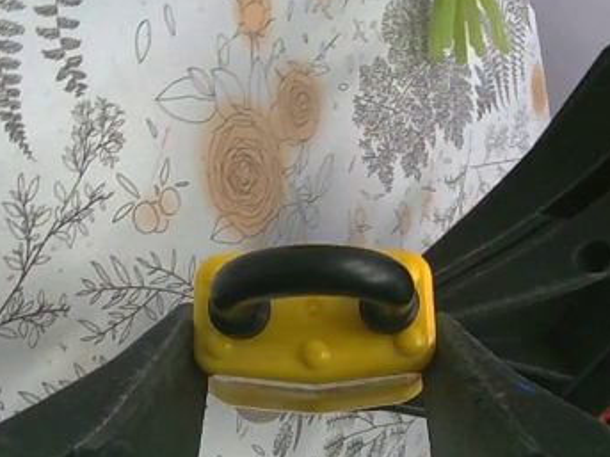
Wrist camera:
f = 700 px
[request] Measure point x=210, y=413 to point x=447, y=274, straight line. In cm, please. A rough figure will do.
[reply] 9 centimeters
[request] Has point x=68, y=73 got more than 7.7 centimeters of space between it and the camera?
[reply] Yes
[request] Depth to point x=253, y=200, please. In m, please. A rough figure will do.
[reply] 0.24 meters
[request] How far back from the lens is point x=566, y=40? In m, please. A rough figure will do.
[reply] 0.55 meters
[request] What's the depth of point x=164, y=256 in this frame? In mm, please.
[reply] 203 millimeters
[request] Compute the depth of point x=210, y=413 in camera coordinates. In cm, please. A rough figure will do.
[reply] 22 centimeters
